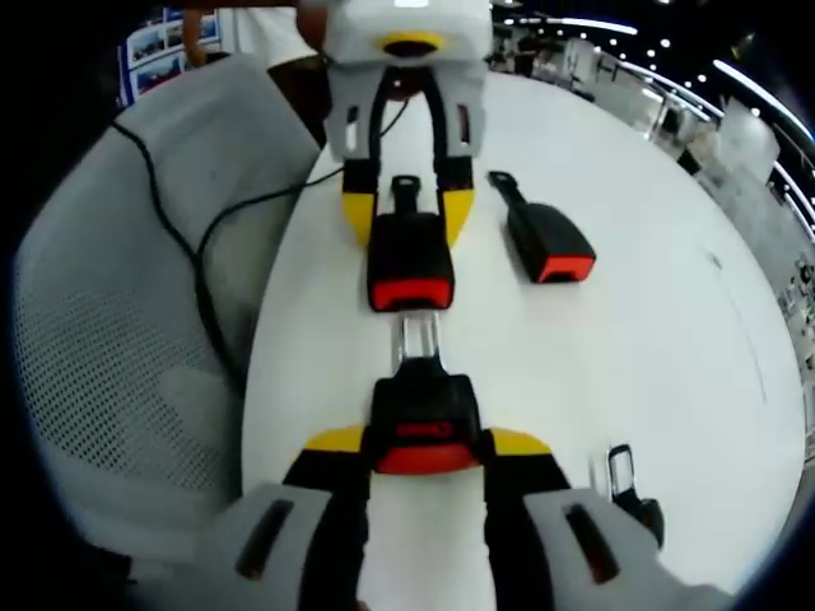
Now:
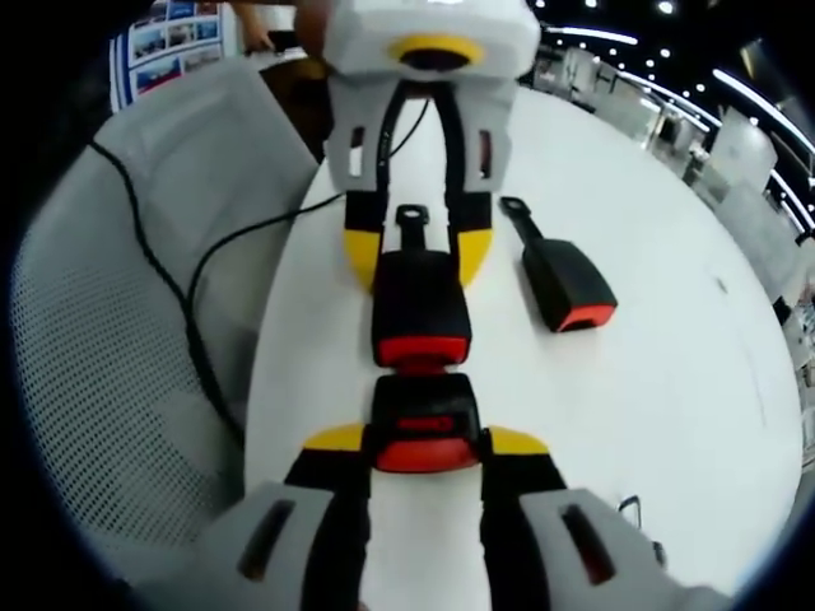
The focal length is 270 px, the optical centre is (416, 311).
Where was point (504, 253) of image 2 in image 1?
[491, 217]
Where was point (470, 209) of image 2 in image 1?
[453, 171]
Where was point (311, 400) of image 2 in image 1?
[310, 342]
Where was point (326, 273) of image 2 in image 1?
[327, 236]
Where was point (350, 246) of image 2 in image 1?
[347, 208]
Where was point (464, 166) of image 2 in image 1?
[446, 134]
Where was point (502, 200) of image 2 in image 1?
[490, 174]
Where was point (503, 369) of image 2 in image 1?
[487, 314]
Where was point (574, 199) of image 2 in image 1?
[562, 174]
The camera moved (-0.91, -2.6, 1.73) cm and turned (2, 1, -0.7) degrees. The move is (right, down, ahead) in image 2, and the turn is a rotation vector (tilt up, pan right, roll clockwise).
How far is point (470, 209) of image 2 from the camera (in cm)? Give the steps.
Match in image 1: (453, 171)
Lens distortion: too large to triangulate
Depth by eye ≈ 13.5 cm
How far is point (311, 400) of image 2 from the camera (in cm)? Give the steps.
Match in image 1: (310, 342)
Lens distortion: too large to triangulate
Depth by eye ≈ 13.5 cm
